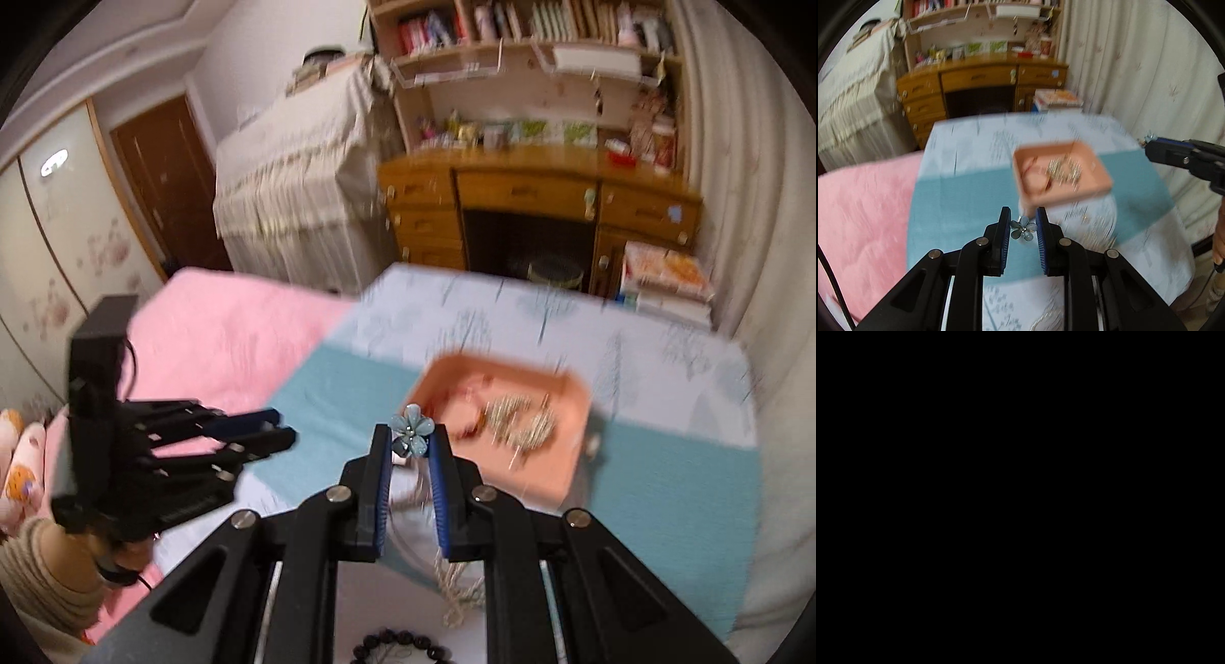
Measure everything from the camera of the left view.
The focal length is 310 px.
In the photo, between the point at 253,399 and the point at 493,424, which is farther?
the point at 253,399

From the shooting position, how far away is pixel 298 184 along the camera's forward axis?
125.3 centimetres

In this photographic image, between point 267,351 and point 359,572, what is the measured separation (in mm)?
615

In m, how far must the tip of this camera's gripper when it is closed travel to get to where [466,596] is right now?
0.199

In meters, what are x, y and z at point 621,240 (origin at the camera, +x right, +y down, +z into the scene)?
(0.676, -0.354, 0.780)

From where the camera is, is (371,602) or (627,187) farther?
(627,187)

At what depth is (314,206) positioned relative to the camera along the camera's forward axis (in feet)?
4.218

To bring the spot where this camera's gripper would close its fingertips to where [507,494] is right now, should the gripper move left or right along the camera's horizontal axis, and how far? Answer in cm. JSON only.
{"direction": "right", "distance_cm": 2.6}

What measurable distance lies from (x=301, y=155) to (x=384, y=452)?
1565 millimetres

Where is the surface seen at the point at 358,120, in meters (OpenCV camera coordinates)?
(-0.219, -0.982, 1.047)

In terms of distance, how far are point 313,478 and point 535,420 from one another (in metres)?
0.256

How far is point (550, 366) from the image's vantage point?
0.361m

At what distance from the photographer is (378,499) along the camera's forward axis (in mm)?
79

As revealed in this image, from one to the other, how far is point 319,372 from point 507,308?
0.297m

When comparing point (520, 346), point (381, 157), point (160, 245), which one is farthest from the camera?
point (160, 245)

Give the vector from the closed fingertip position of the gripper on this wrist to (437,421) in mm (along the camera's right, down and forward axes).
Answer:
(29, 42, 216)

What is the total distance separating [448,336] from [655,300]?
59.7 centimetres

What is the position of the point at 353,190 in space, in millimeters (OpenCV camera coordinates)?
(-237, -688, 1188)

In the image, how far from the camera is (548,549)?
0.201 feet

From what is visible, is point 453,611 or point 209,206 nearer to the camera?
point 453,611

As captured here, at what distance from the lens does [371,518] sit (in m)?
0.072

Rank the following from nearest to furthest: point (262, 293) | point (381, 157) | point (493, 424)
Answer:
point (493, 424), point (262, 293), point (381, 157)

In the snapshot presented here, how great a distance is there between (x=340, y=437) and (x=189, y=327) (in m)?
0.970

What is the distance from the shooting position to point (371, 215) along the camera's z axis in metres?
1.296

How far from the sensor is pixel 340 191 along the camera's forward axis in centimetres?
116.1

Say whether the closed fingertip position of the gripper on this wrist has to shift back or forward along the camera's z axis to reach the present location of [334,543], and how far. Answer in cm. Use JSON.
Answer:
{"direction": "back", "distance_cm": 6.4}

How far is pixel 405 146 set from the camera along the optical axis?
3.952ft
